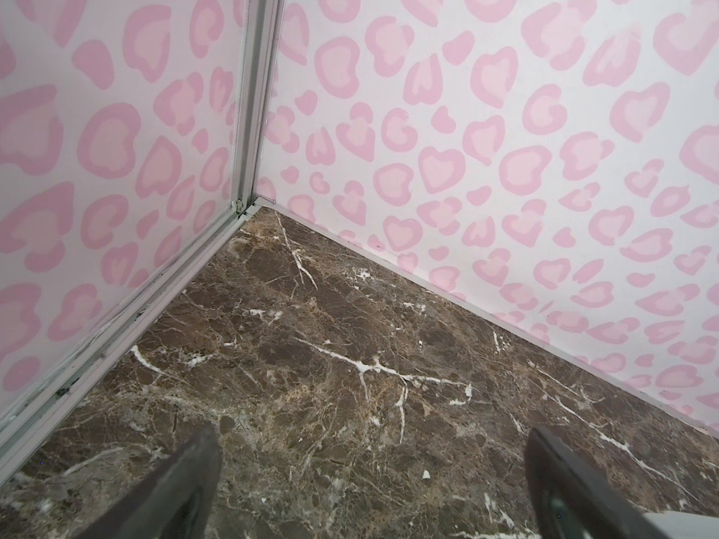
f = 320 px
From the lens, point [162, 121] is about 14.1 inches away.
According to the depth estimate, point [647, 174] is 16.5 inches from the camera.
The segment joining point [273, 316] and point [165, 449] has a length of 7.0 inches.
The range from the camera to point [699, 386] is 23.8 inches.
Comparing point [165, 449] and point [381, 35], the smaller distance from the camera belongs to point [165, 449].
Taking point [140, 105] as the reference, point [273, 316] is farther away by 4.7 inches.
